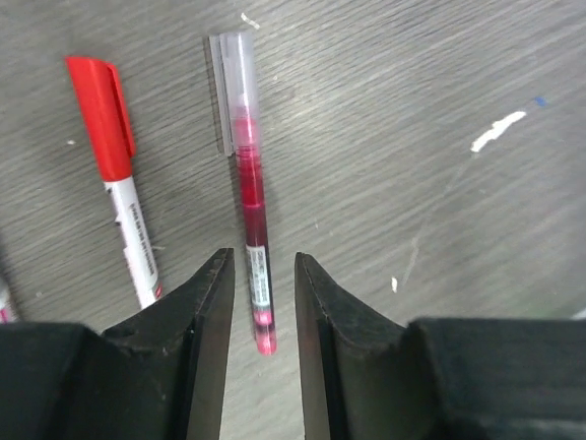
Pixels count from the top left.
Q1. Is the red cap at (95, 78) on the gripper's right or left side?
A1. Left

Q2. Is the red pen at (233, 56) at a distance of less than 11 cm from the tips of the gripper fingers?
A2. Yes

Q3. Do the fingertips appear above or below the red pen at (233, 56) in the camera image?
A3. Below

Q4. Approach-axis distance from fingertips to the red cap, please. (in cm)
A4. 3.2 cm

